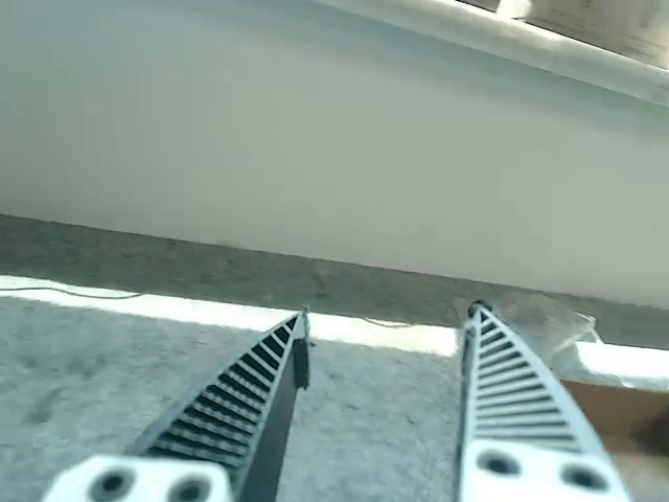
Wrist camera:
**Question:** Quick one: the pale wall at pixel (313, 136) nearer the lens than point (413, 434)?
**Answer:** no

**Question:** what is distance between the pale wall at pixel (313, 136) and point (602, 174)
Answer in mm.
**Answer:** 322 mm

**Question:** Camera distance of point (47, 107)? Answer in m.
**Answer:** 0.399 m

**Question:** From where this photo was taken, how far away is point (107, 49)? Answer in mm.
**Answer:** 384 mm

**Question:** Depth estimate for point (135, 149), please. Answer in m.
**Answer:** 0.428 m

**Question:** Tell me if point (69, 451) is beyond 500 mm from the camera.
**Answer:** no

